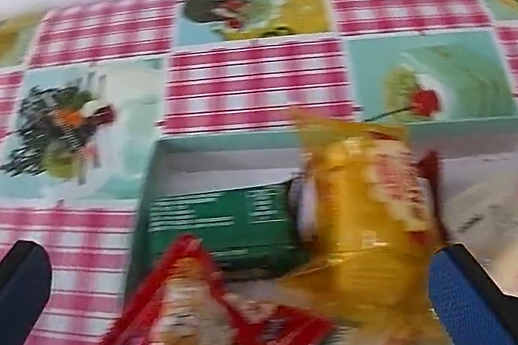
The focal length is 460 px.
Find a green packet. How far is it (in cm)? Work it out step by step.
Location: (246, 229)
Opposite edges: (219, 192), (230, 279)
Apparent size = √((230 − 219)² + (279 − 192)²) = 88 px
Actual size ≈ 4.5 cm
Depth = focal length × actual size ÷ apparent size = 460 × 4.5 ÷ 88 = 23.5 cm
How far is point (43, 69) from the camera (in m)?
0.348
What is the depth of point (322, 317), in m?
0.167
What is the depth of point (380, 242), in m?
0.150
